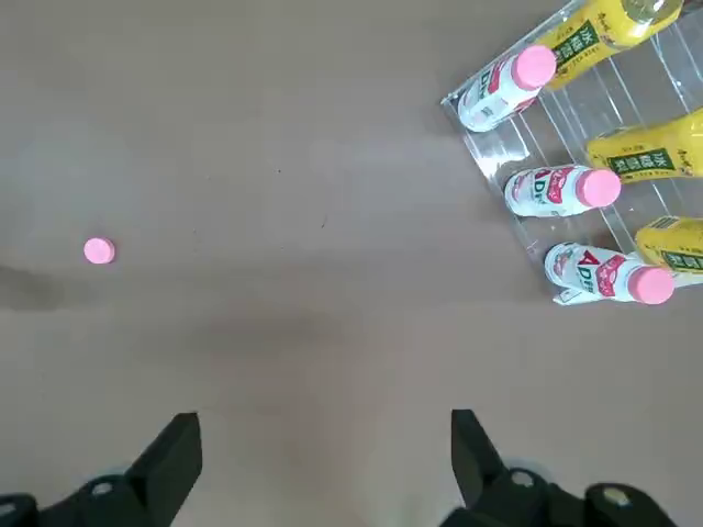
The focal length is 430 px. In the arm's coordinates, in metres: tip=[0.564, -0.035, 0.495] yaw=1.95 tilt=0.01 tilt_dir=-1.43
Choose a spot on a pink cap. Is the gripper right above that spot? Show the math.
Pink cap: at (535, 63)
Going straight down, the gripper lands at: (351, 265)
Offset right in the image ≈ 0.185 m
Offset up in the image ≈ 0.220 m
Image right, in the arm's axes = (cos(yaw), sin(yaw)) = (cos(1.95), sin(1.95)) = (-0.370, 0.929)
Image up, in the arm's axes = (-sin(yaw), cos(yaw)) = (-0.929, -0.370)
Move = offset right × image right + offset up × image up = 0.185 × (-0.370, 0.929) + 0.220 × (-0.929, -0.370) = (-0.273, 0.090) m
Goal = tip + move = (0.564, -0.035) + (-0.273, 0.090) = (0.291, 0.055) m
Length of the move = √((-0.273)² + 0.090²) = 0.287 m
Lined up (within 0.02 m)? 0.287 ≥ 0.02, so no
